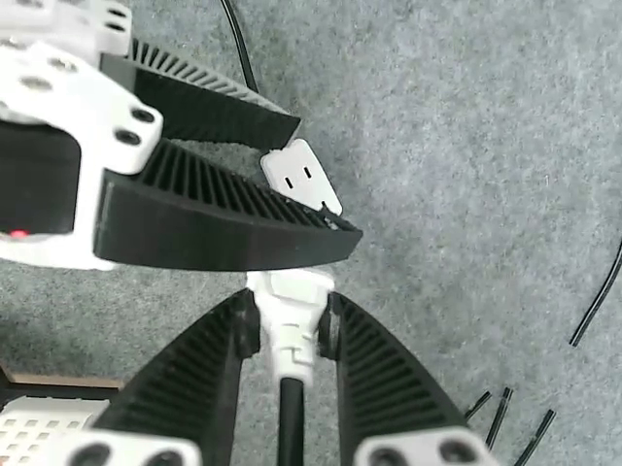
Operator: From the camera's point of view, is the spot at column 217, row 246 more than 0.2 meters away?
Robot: No
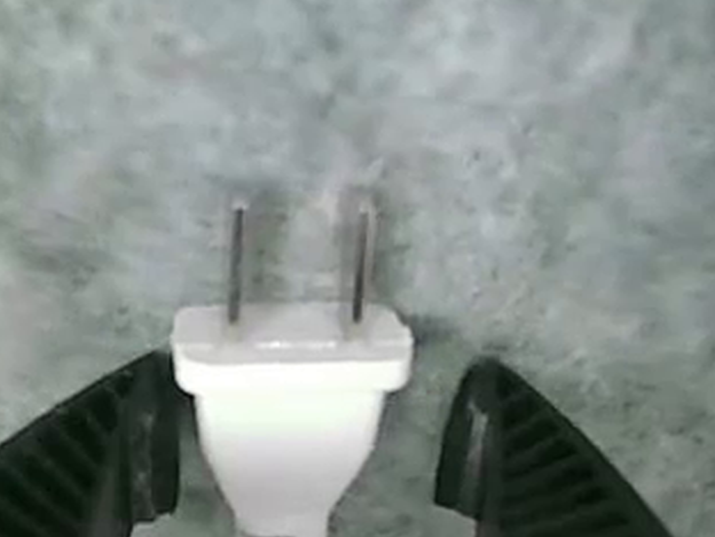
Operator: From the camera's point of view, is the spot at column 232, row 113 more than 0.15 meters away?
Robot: No
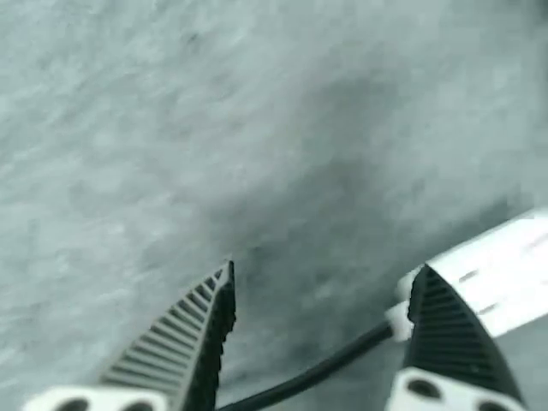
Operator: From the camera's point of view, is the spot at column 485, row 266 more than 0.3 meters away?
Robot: No
